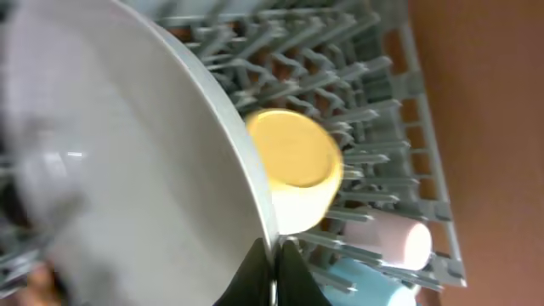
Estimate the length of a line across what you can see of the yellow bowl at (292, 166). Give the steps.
Physical size ≈ 10.8 cm
Edge pixels: (284, 110), (319, 222)
Apparent size = √((319 − 284)² + (222 − 110)²) = 117 px
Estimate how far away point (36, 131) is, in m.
0.155
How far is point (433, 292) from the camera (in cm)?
50.9
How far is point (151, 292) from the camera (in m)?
0.146
